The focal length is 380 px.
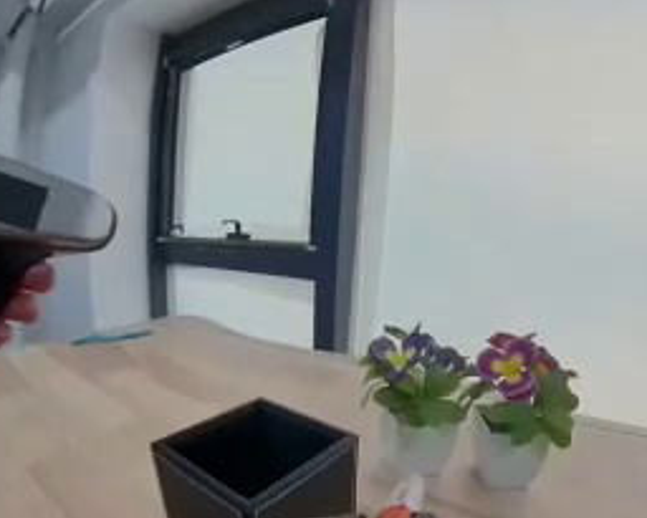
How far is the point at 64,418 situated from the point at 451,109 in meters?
1.018

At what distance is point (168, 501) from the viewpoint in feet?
0.633

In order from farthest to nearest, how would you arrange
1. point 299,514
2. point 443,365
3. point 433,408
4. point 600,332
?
1. point 600,332
2. point 443,365
3. point 433,408
4. point 299,514

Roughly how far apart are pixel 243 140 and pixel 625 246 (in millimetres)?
1202

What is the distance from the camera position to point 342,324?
1.068 m

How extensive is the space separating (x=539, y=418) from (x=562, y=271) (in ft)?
2.091

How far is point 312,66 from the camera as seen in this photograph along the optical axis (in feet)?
3.782

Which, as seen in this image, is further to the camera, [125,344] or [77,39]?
[77,39]

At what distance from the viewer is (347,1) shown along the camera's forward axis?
100.0cm

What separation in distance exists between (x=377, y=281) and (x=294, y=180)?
421 millimetres

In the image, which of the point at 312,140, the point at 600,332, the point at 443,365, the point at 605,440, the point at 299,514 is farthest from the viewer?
the point at 312,140

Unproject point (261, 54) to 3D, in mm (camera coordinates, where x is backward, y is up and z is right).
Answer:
(-1279, 701, -222)

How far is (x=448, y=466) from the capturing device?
34.7 centimetres

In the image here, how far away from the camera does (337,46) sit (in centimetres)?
101.7

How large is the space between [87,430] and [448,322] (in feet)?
2.705

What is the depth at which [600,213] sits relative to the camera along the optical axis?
2.381 feet

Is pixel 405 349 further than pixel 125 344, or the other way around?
pixel 125 344

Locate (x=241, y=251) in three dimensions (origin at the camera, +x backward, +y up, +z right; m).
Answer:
(-1.328, 0.029, -0.282)

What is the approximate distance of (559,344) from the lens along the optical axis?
2.541ft

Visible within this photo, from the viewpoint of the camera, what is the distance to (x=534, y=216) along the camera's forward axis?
817 millimetres

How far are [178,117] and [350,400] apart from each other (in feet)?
4.806

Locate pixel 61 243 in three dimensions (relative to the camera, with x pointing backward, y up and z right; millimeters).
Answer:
(-161, 10, -117)
